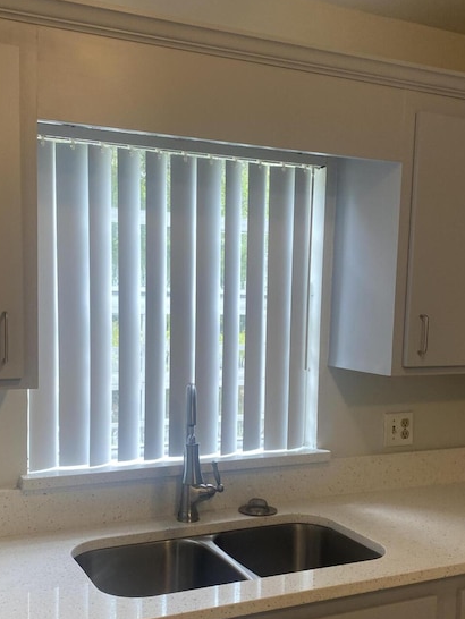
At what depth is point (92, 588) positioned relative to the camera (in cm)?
147

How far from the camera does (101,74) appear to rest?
163 centimetres

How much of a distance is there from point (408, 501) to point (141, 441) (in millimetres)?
858

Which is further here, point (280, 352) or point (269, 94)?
point (280, 352)

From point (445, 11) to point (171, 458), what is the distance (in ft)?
5.30

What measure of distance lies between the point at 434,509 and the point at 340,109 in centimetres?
119

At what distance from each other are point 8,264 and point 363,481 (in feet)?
4.41

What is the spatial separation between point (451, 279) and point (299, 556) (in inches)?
36.1

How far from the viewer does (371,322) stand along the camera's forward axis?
6.82 feet

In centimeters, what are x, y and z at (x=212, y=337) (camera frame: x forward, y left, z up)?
(207, 6, -8)

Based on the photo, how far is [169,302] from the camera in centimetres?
202

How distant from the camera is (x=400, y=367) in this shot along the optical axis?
6.63 feet

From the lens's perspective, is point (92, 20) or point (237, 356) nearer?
point (92, 20)

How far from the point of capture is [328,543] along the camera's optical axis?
198 centimetres

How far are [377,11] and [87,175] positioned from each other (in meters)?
1.08

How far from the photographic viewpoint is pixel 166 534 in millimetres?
1869

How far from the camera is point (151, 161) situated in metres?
1.97

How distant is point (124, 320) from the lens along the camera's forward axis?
1.95 m

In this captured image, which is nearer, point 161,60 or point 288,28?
point 161,60

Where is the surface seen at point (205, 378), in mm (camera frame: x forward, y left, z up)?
(2066, 79, -204)

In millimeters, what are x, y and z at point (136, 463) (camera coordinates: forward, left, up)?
(1977, 273, -438)
